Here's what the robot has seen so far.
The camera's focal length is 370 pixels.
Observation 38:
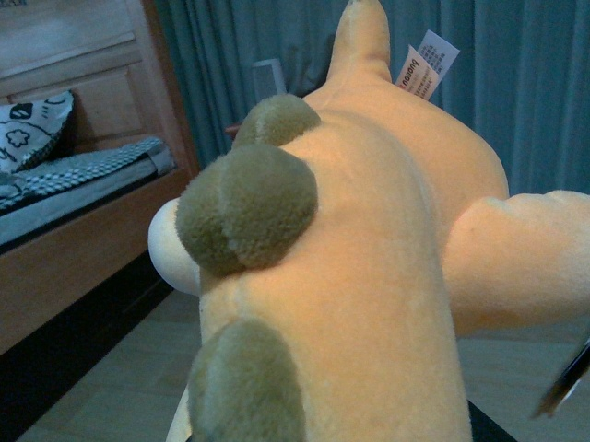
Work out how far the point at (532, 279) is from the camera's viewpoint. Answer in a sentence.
In camera coordinates, the point at (532, 279) has a depth of 10.7 centimetres.
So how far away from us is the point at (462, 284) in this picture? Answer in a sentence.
The range from the camera to the point at (462, 284) is 10.8 centimetres.
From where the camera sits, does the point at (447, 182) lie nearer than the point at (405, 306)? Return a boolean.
false
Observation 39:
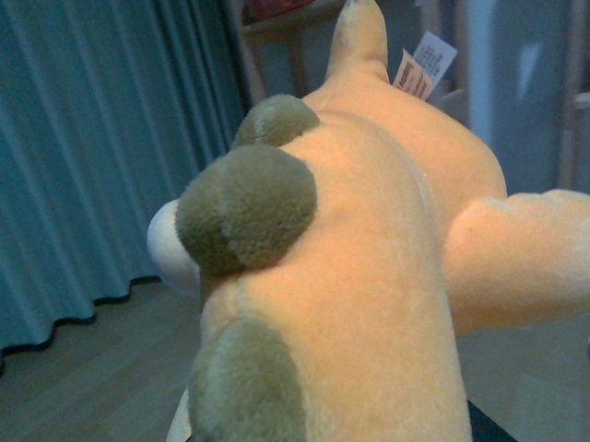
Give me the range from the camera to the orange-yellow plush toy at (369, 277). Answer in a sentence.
The orange-yellow plush toy at (369, 277) appears at a camera distance of 6.7 centimetres.
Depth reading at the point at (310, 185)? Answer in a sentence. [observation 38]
The camera sees the point at (310, 185) at a depth of 6.8 centimetres.
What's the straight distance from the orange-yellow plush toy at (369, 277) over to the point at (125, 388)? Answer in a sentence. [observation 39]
The estimated distance from the point at (125, 388) to the orange-yellow plush toy at (369, 277) is 103.4 centimetres.
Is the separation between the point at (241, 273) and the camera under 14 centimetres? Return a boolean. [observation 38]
true
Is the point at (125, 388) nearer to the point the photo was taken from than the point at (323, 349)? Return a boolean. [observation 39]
false
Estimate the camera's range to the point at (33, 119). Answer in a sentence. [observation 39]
The camera depth at the point at (33, 119) is 111.8 centimetres.
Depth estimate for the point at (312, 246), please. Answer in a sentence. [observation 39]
The point at (312, 246) is at a depth of 6.7 centimetres.
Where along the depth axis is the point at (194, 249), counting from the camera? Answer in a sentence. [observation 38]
Seen from the camera, the point at (194, 249) lies at a depth of 6.6 centimetres.
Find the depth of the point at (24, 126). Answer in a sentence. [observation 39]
Judging by eye, the point at (24, 126) is 110.3 centimetres from the camera.
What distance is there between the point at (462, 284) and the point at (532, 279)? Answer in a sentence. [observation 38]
Between the point at (462, 284) and the point at (532, 279), the distance is 2.1 centimetres.
